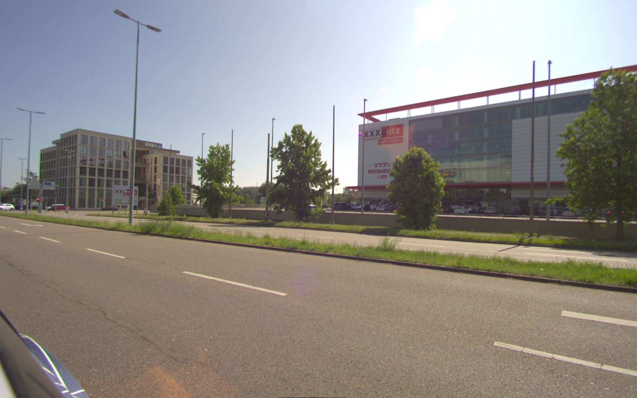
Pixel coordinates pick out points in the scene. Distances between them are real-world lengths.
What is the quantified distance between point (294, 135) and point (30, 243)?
2653cm

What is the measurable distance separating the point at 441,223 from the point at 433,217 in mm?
6030

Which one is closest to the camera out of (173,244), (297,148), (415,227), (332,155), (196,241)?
(173,244)

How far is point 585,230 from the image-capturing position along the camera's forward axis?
990 inches

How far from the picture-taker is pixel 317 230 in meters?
26.4

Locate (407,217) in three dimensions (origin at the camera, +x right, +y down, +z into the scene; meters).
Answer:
(8.35, 1.68, 29.31)

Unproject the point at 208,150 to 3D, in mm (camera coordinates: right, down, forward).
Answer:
(-14674, -6519, 46324)

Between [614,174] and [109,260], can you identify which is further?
[614,174]

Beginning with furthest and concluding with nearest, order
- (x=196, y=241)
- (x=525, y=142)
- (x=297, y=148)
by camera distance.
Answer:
(x=525, y=142) → (x=297, y=148) → (x=196, y=241)

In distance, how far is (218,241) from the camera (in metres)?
12.4

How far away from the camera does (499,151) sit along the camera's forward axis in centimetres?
7548

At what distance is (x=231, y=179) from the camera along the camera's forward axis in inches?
1685

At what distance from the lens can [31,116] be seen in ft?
128

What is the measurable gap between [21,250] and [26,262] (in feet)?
9.68

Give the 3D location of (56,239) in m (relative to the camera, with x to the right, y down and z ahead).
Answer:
(-10.80, 1.72, 13.89)

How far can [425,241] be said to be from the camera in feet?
59.7

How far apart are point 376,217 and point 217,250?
27412 mm

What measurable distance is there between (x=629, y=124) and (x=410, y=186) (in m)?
13.1

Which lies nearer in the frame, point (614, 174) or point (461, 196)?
point (614, 174)

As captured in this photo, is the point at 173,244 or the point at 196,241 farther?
the point at 196,241

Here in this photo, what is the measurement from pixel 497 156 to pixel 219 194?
210 feet

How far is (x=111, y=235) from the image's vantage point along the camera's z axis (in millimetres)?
15871

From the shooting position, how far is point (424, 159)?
26.9 meters
